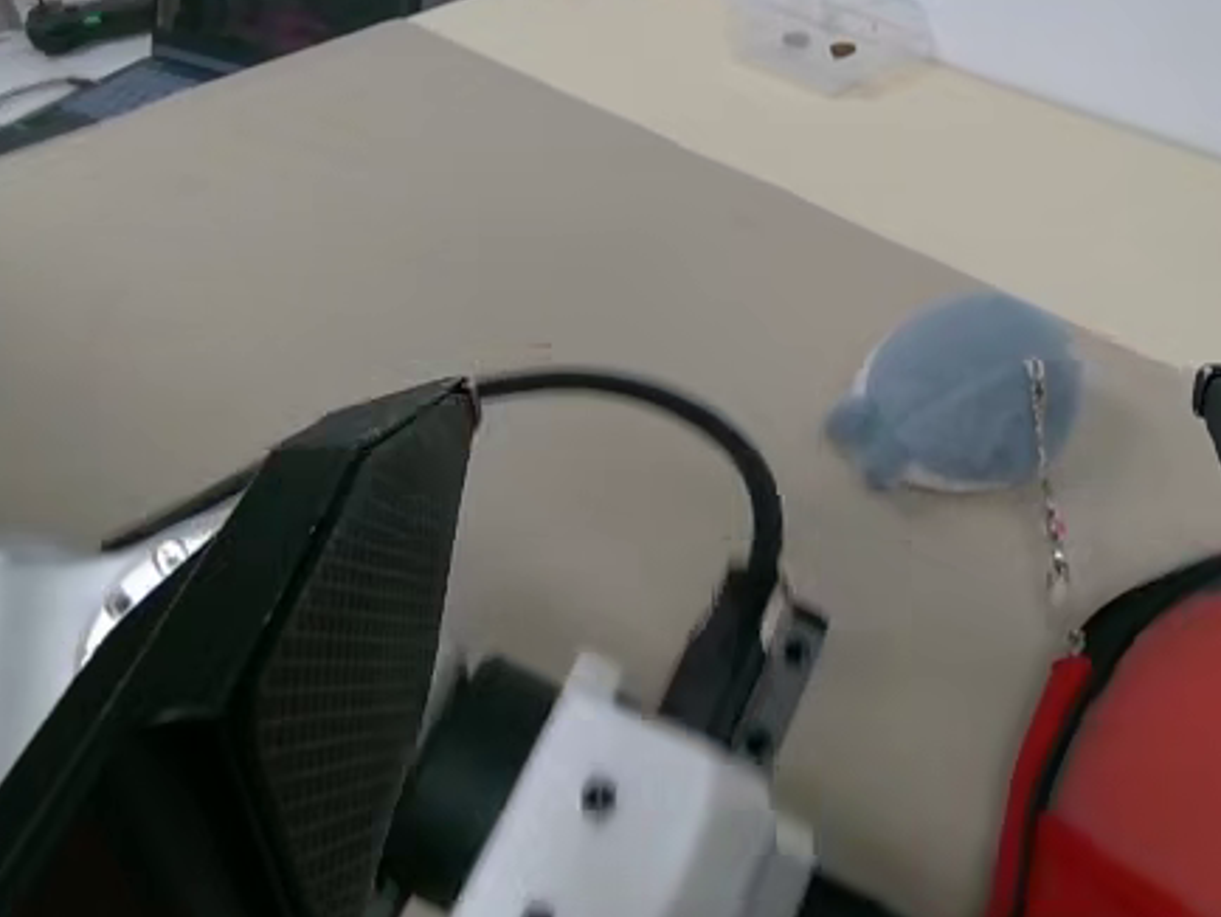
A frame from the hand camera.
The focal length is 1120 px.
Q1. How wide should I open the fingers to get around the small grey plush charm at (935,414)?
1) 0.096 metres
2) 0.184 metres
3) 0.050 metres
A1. 1

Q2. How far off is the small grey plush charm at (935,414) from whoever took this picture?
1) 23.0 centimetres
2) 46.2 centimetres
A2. 2

